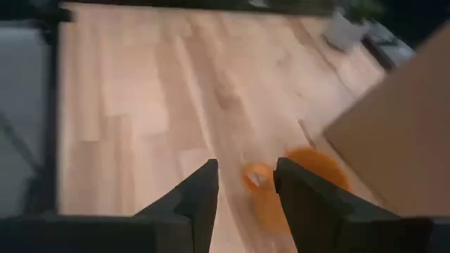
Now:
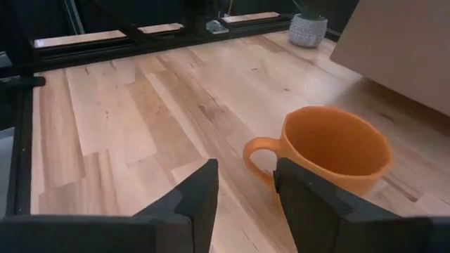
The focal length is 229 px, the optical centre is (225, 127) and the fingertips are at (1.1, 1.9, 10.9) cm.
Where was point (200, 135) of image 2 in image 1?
[210, 122]
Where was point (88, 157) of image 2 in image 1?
[111, 119]
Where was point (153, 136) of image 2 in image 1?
[169, 112]
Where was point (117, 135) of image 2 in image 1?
[137, 102]
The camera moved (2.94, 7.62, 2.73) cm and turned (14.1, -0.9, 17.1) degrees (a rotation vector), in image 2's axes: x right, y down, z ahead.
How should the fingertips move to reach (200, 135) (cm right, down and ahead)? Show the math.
Match in image 1: (210, 122)
Lens distortion: small
Corrected for the turn = (210, 122) rotated by (-14.1, 0.9, -17.1) degrees = (221, 183)
Disparity in y = 183 - 135 = 48 px
Pixels from centre = 183 - 127 = 56 px
Depth = (focal length * move down - pixels from centre * move ahead) / disparity = (229 * 7.62 - 56 * 2.73) / 48 = (1744.98 - 152.88) / 48 = 1592.1 / 48 = 33.2 cm
Right of the camera = (x - centre x) * depth / focal length = (200 - 225) * 33.2 / 229 = -3.6 cm
Down from the camera = (y - centre y) * depth / focal length = (135 - 127) * 33.2 / 229 = 1.2 cm
Offset = (right, down, depth) - fingertips = (-3.6, 1.2, 33.2) - (1.1, 1.9, 10.9) = (-4.7, -0.7, 22.3) cm
Would the fingertips close on that exact spot? no
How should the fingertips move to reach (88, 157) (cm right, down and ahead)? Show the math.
Match in image 1: (111, 119)
Lens distortion: small
Corrected for the turn = (111, 119) rotated by (-14.1, 0.9, -17.1) degrees = (122, 210)
Disparity in y = 210 - 157 = 53 px
Pixels from centre = 210 - 127 = 83 px
Depth = (focal length * move down - pixels from centre * move ahead) / disparity = (229 * 7.62 - 83 * 2.73) / 53 = (1744.98 - 226.59) / 53 = 1518.39 / 53 = 28.6 cm
Right of the camera = (x - centre x) * depth / focal length = (88 - 225) * 28.6 / 229 = -17.1 cm
Down from the camera = (y - centre y) * depth / focal length = (157 - 127) * 28.6 / 229 = 3.7 cm
Offset = (right, down, depth) - fingertips = (-17.1, 3.7, 28.6) - (1.1, 1.9, 10.9) = (-18.2, 1.8, 17.7) cm
Would the fingertips close on that exact spot? no
